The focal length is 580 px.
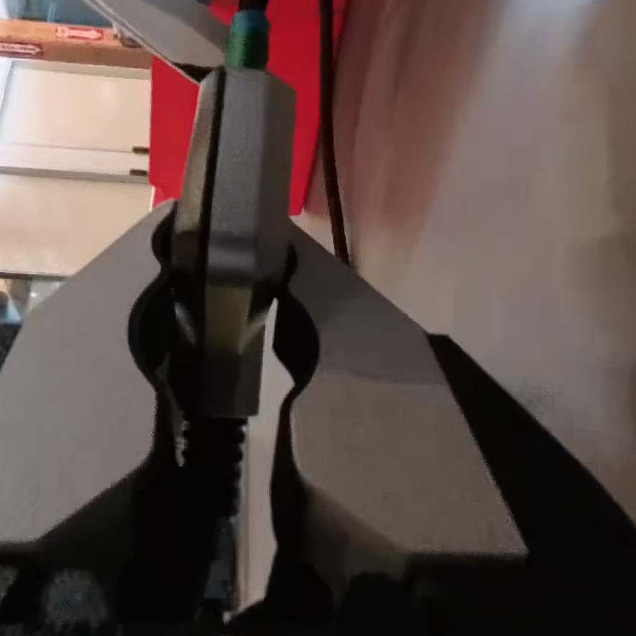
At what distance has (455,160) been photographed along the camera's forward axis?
0.19 metres

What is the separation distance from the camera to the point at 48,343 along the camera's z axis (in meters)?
0.09

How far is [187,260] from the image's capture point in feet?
0.31

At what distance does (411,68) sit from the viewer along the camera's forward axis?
8.76 inches

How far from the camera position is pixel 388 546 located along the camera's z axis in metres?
0.07

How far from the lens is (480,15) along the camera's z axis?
0.577 feet
